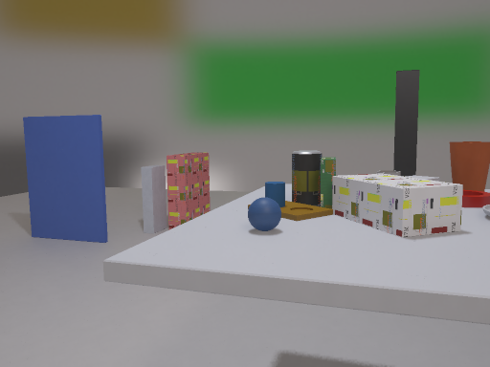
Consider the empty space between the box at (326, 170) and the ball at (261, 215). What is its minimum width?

6.9 inches

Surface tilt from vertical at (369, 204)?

0°

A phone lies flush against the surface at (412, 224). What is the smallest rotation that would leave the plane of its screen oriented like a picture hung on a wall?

0°

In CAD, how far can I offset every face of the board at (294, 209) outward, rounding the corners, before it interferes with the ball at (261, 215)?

2.8 inches

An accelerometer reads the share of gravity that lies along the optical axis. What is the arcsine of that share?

7°

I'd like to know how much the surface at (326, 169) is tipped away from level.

90°

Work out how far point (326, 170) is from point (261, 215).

9.5 inches

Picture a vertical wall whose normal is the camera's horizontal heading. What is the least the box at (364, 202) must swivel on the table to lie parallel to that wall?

71°

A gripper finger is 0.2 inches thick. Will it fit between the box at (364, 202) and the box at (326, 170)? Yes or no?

Yes

